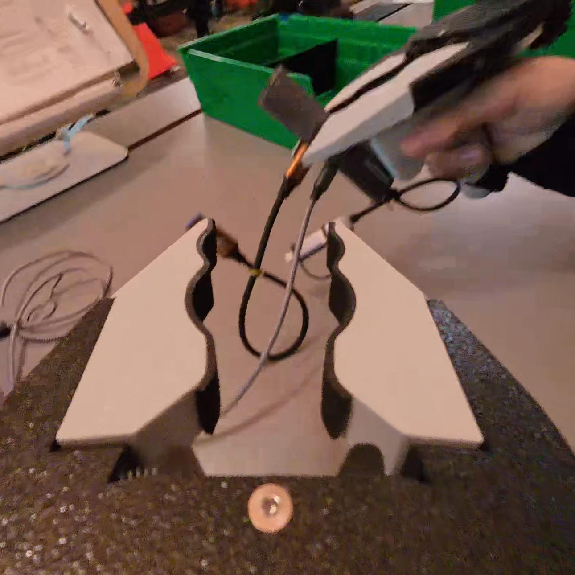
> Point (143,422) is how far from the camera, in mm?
65
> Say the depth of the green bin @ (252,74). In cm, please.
42.6
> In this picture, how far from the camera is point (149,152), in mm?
511
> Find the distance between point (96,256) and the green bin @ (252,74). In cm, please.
28.7
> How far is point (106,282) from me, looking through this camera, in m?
0.335
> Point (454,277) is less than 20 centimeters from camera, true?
no
